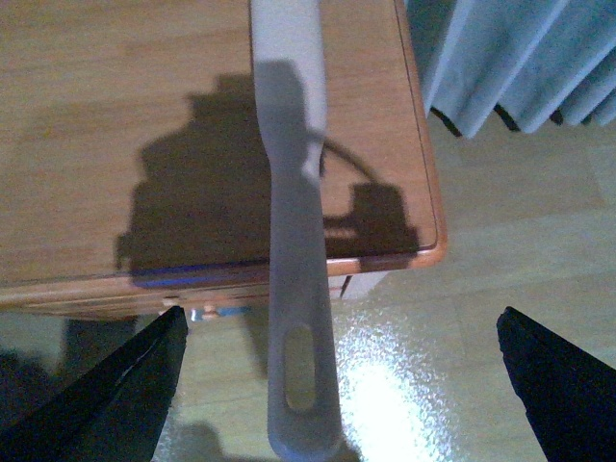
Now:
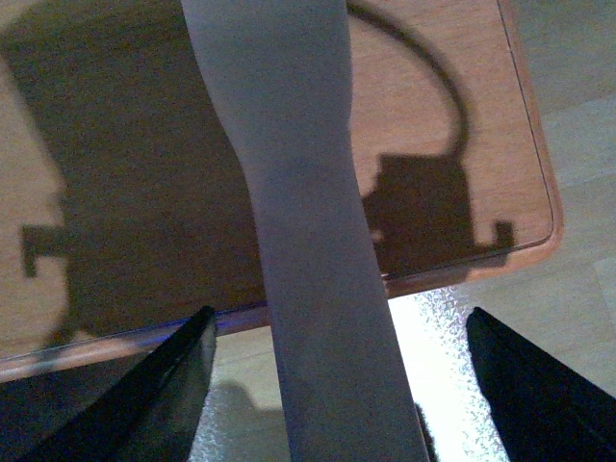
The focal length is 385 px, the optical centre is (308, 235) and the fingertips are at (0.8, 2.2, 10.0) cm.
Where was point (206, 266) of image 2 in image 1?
[226, 234]
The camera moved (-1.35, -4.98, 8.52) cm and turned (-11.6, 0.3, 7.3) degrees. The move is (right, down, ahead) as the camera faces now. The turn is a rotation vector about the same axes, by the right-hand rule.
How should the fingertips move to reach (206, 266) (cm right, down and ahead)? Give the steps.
Match in image 1: (226, 234)
Lens distortion: small
Corrected for the turn = (226, 234) rotated by (11.6, -0.3, -7.3) degrees = (218, 166)
Disparity in y = 166 - 266 = -100 px
Pixels from centre = 166 - 235 = -69 px
Depth = (focal length * move down - pixels from centre * move ahead) / disparity = (385 * (-4.98) - (-69) * 8.52) / (-100) = (-1917.3 - (-587.88)) / (-100) = -1329.42 / (-100) = 13.3 cm
Right of the camera = (x - centre x) * depth / focal length = (206 - 308) * 13.3 / 385 = -3.5 cm
Down from the camera = (y - centre y) * depth / focal length = (266 - 235) * 13.3 / 385 = 1.1 cm
From the fingertips = (right, down, depth) - fingertips = (-3.5, 1.1, 13.3) - (0.8, 2.2, 10.0) = (-4.3, -1.1, 3.3) cm
Between the fingers? no
